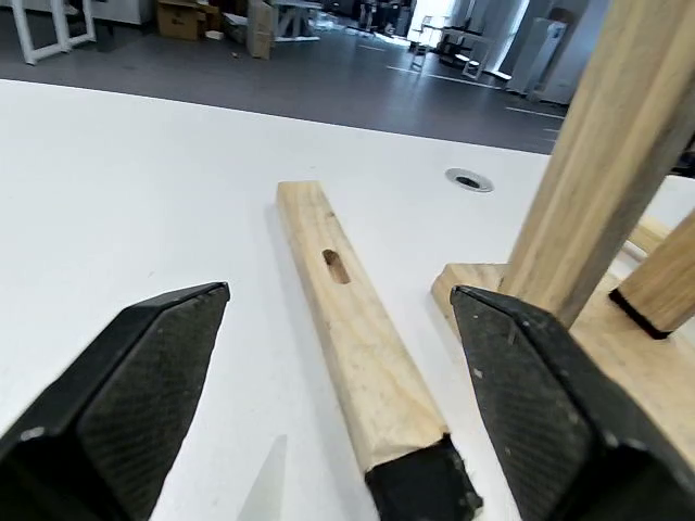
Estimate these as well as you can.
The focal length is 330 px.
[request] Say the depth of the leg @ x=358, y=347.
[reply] 15.1 cm.
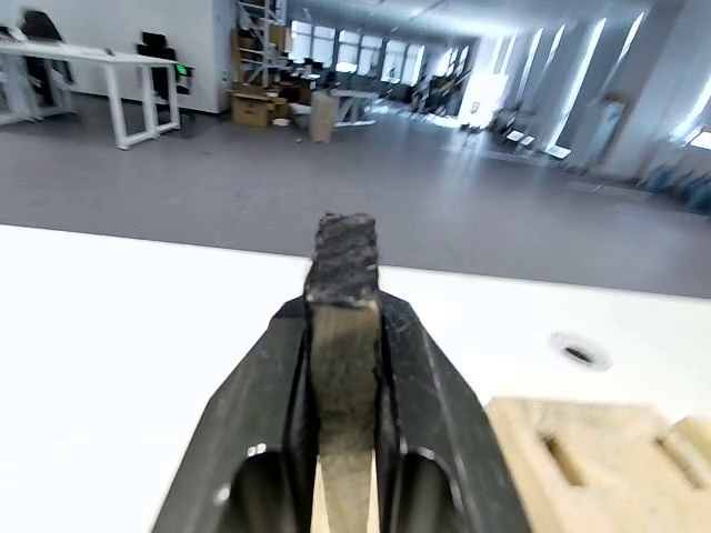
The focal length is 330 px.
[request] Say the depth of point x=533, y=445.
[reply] 22.6 cm.
